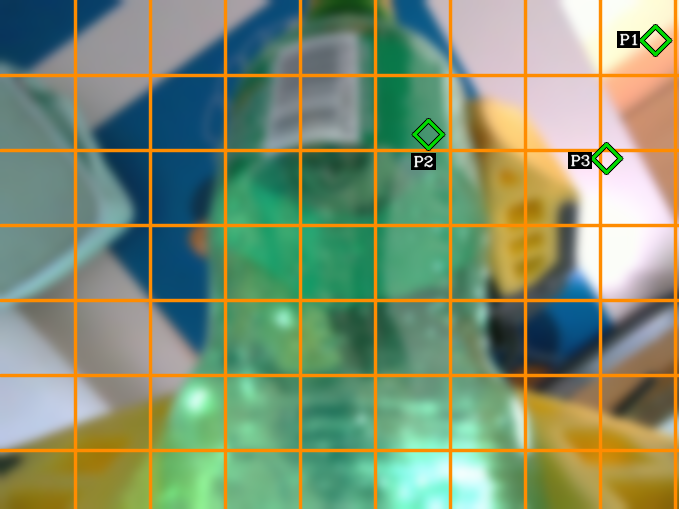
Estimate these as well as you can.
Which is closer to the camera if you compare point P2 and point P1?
point P2
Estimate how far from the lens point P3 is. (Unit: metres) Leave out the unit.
0.686
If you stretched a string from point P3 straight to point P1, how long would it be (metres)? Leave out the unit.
0.291
